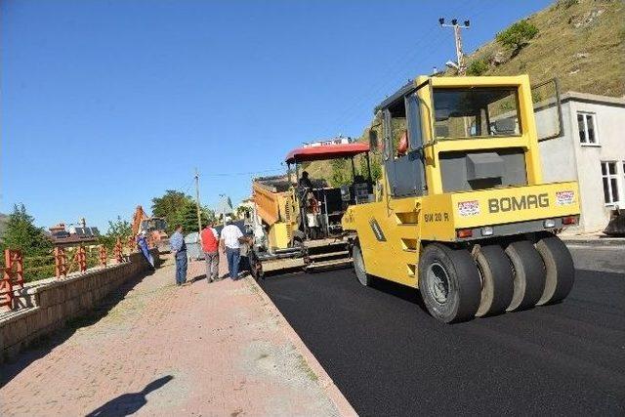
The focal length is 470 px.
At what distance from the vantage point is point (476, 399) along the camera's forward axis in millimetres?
3748

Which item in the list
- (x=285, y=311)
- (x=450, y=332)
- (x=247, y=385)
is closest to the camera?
(x=247, y=385)

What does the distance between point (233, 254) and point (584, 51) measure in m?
49.1

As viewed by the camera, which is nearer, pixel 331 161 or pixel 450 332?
pixel 450 332

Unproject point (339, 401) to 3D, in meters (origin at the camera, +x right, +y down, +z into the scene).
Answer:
(0.22, 1.62, 3.93)

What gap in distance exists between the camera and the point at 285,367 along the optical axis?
4945 mm

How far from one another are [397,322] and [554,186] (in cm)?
264

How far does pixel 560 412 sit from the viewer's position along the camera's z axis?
3.43m

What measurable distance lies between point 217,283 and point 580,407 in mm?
10276

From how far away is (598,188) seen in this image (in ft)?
55.4

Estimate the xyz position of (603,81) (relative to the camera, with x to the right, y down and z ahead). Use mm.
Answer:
(22440, -9806, 36250)

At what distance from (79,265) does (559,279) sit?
1015cm

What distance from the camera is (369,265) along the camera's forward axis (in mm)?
8477

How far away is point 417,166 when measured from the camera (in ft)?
21.5

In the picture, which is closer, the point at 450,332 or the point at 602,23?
the point at 450,332

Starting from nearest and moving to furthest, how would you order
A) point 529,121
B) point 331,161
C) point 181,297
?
point 529,121 < point 181,297 < point 331,161

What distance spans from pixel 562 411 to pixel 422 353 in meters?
1.68

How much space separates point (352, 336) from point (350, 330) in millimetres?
285

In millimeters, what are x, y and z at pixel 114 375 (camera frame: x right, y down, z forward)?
(-2253, 1903, 5348)

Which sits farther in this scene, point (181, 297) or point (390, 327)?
point (181, 297)

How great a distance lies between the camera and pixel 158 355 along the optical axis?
5984 mm

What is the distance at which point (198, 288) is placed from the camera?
12.2m

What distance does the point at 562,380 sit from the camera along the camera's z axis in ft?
13.0
